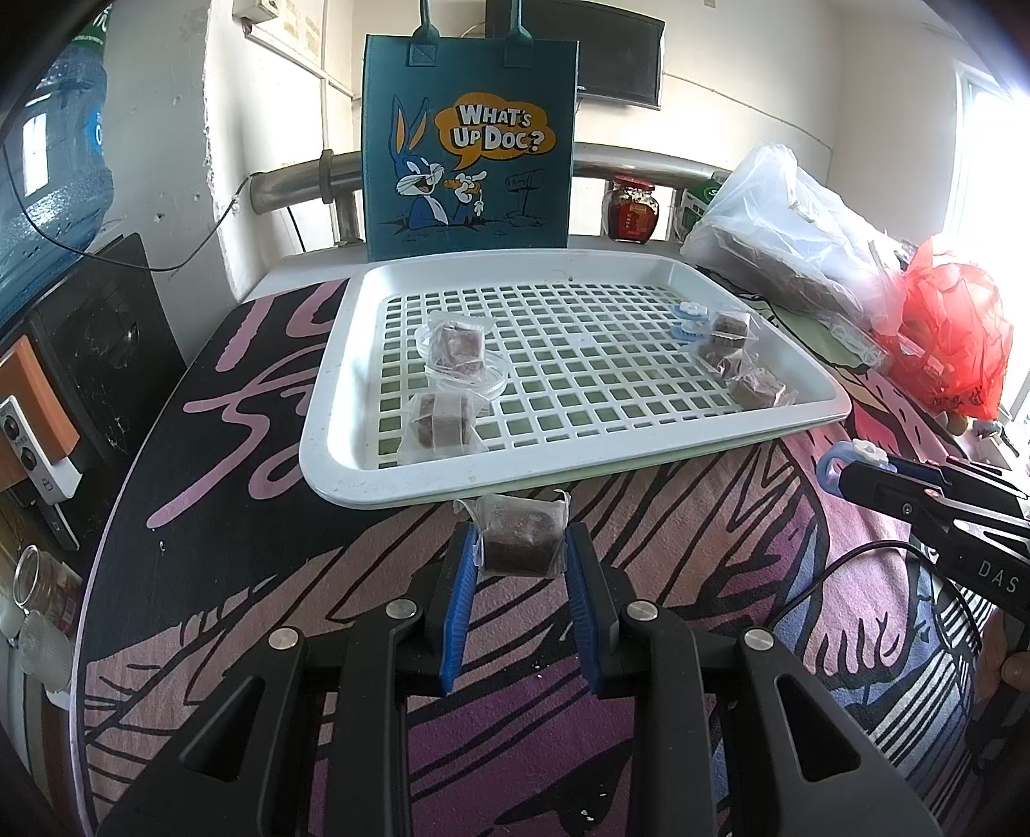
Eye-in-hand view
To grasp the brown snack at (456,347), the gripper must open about 0.029 m.
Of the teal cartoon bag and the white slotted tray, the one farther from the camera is the teal cartoon bag.
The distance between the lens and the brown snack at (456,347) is 0.198 m.
